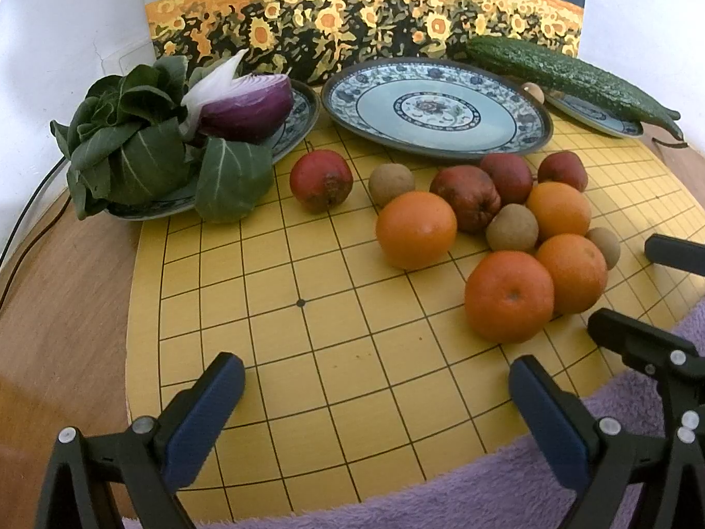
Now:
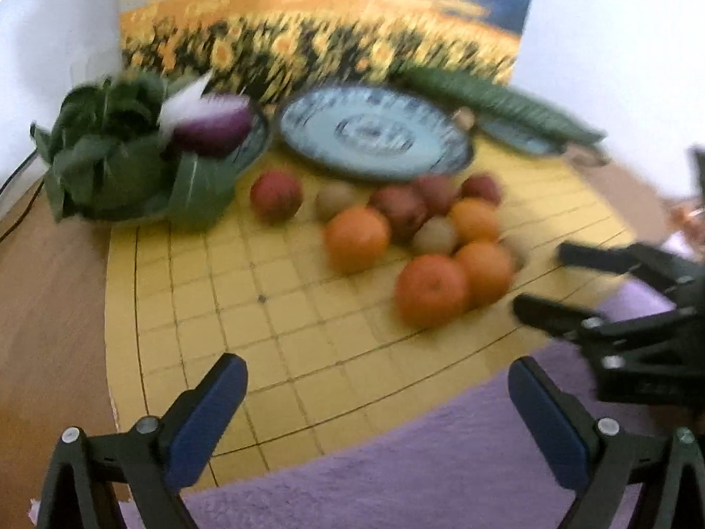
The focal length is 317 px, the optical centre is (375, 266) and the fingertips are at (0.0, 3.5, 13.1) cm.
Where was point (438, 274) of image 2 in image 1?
[516, 275]
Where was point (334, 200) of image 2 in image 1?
[387, 184]
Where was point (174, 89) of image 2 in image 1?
[206, 73]
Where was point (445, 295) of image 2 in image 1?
[525, 302]
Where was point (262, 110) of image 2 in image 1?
[308, 89]
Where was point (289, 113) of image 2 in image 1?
[339, 90]
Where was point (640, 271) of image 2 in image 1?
out of view
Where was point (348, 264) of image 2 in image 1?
[406, 261]
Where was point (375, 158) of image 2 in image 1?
[440, 135]
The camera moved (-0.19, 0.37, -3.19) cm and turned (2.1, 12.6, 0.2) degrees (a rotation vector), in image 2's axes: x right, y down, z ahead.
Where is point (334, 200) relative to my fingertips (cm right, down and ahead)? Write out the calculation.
Same point in image 1: (387, 184)
Lens distortion: too large to triangulate
Depth by eye ≈ 17.8 cm
Right of the camera = (x - centre x) × depth / focal length = (334 - 375) × 17.8 / 317 = -2.3 cm
Down from the camera = (y - centre y) × depth / focal length = (200 - 266) × 17.8 / 317 = -3.7 cm
From the fingertips = (right, down, depth) - fingertips = (-2.3, -3.7, 17.8) - (0.0, 3.5, 13.1) = (-2.3, -7.2, 4.7) cm
Would the fingertips close on that exact spot? no
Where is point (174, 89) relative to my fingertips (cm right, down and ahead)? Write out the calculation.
Same point in image 1: (206, 73)
Lens distortion: too large to triangulate
Depth by eye ≈ 19.4 cm
Right of the camera ≈ -16.7 cm
Down from the camera ≈ -14.7 cm
From the fingertips = (right, down, depth) - fingertips = (-16.7, -14.7, 19.4) - (0.0, 3.5, 13.1) = (-16.7, -18.2, 6.3) cm
Would the fingertips close on that exact spot? no
